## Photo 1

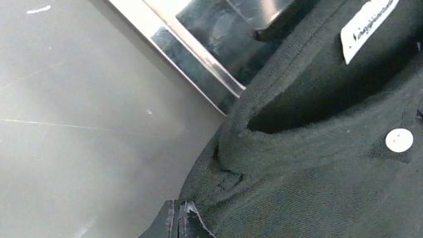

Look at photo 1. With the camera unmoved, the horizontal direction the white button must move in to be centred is left.
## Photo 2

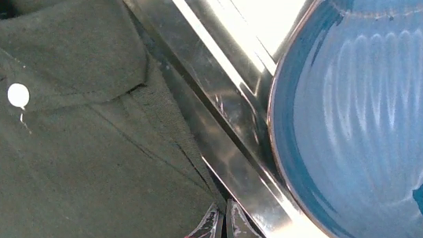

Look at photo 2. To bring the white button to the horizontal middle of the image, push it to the right.
